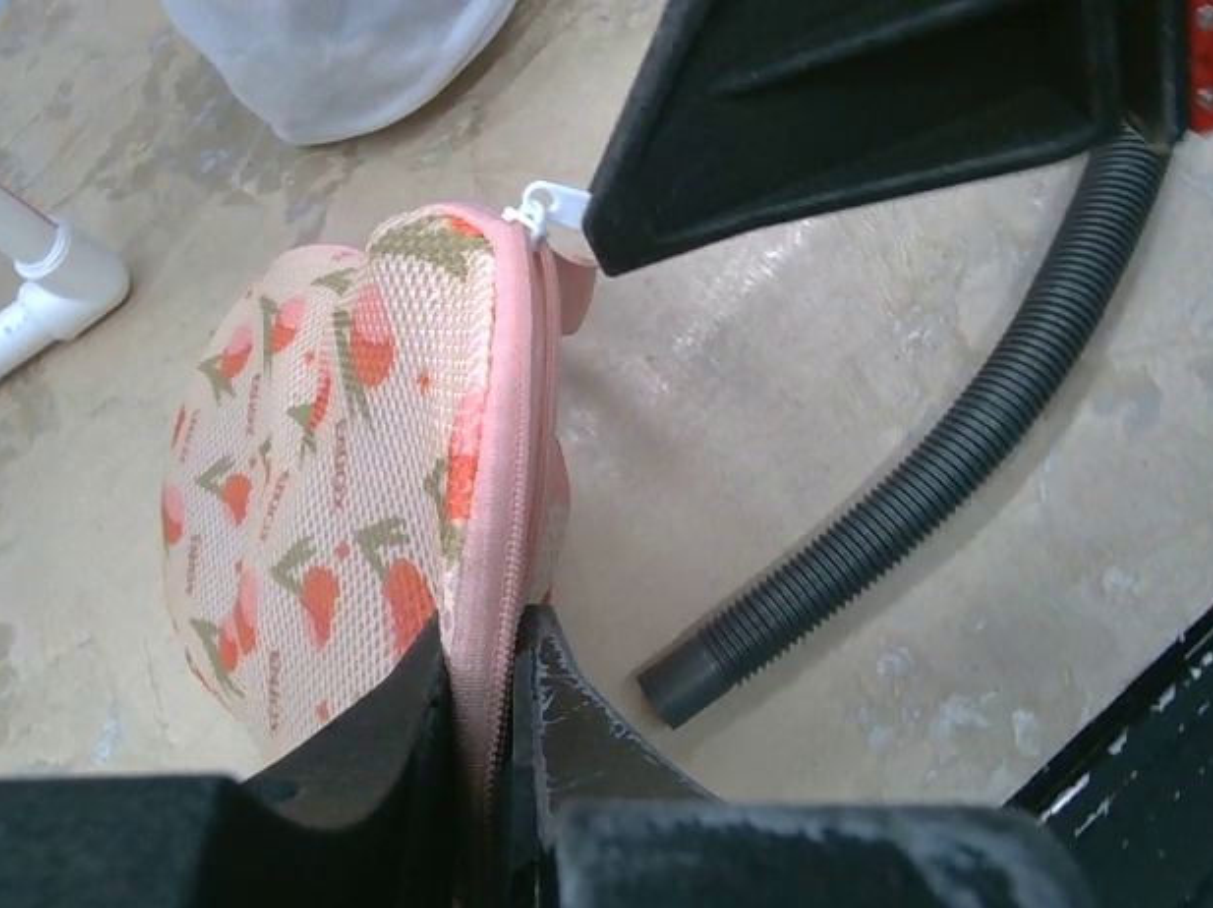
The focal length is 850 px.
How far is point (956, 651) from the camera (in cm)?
28.4
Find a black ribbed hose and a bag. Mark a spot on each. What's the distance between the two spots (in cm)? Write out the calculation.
Black ribbed hose: pixel (944, 470), depth ~ 27.7 cm
Bag: pixel (331, 63), depth ~ 35.0 cm
Gap across the image ~ 27.9 cm
Depth gap = 35.0 - 27.7 = 7.3 cm
Total distance = sqrt(gap across the image**2 + depth gap**2) = sqrt(27.9**2 + 7.3**2) = 28.8 cm
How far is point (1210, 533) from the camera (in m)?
0.272
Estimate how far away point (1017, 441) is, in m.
0.279
